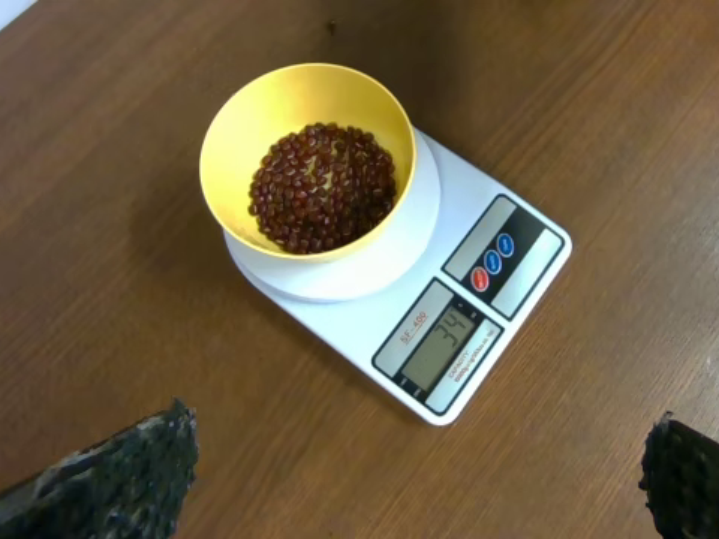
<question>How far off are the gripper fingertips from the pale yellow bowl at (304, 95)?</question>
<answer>26.0 centimetres</answer>
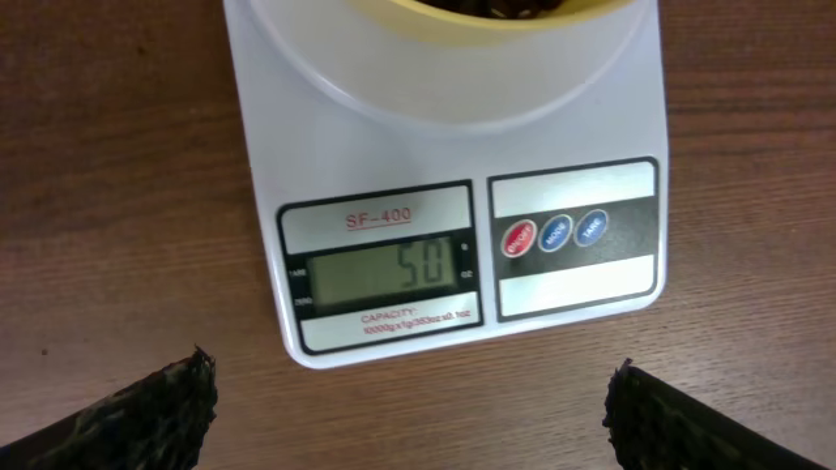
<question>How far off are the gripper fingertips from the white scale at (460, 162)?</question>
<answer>8.2 centimetres</answer>
